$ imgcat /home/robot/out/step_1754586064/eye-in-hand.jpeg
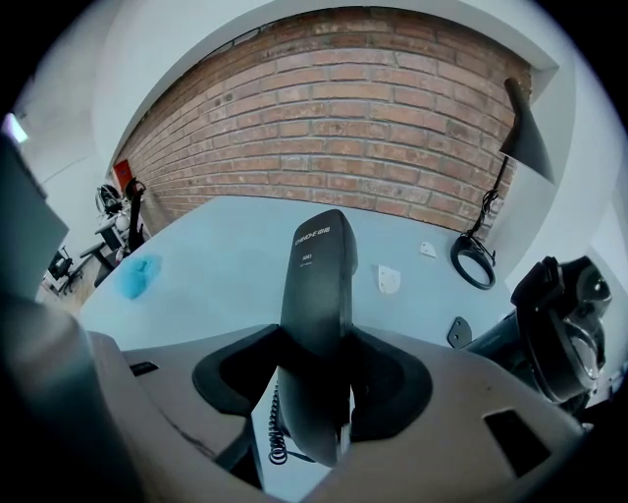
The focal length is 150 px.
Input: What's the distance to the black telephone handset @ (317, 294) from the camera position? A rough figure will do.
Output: 95 mm
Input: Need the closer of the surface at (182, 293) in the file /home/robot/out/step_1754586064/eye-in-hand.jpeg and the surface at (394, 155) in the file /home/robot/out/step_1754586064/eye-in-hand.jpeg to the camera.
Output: the surface at (182, 293) in the file /home/robot/out/step_1754586064/eye-in-hand.jpeg
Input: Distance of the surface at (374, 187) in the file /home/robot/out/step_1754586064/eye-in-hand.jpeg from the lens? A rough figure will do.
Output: 462 mm
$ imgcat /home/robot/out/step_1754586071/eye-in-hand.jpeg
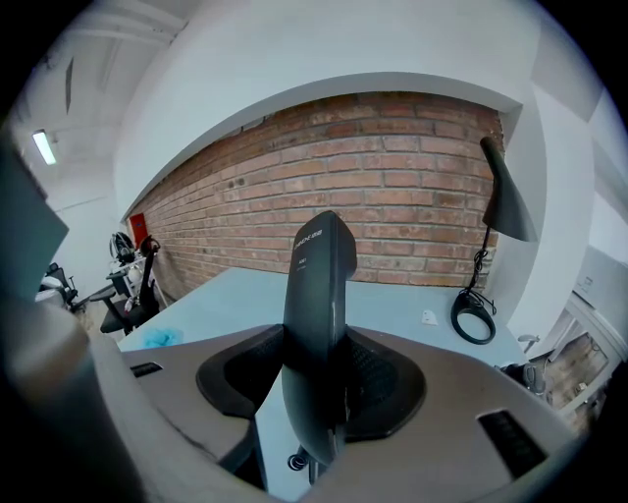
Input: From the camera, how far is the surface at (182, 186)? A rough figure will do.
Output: 789 mm
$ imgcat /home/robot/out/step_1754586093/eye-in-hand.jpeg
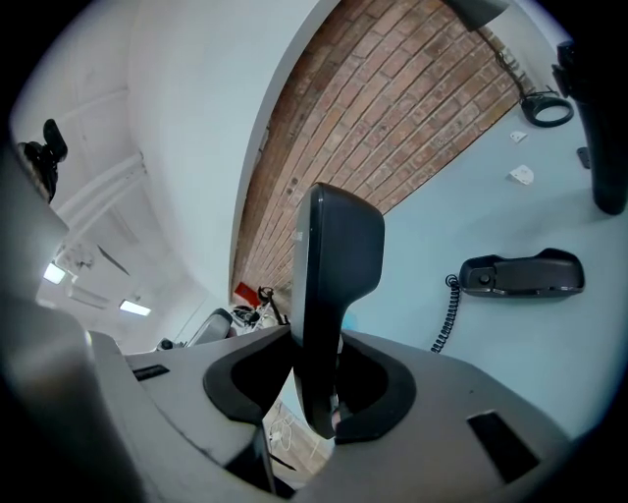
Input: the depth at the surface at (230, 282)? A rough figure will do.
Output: 2185 mm
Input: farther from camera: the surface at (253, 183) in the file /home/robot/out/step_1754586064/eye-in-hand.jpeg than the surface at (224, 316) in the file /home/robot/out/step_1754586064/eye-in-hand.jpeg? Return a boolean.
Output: true
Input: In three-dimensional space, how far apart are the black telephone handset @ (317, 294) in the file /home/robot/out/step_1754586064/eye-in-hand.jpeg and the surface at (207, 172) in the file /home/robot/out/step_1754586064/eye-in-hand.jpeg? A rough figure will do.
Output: 915 mm
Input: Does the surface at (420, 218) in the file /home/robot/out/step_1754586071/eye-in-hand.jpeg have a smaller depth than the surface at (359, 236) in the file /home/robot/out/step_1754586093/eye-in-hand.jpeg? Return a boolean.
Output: false
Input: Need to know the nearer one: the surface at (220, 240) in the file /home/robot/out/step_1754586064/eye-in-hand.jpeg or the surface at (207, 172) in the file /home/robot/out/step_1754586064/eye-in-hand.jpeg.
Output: the surface at (220, 240) in the file /home/robot/out/step_1754586064/eye-in-hand.jpeg
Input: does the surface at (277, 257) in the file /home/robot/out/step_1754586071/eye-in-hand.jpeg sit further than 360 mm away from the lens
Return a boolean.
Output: true
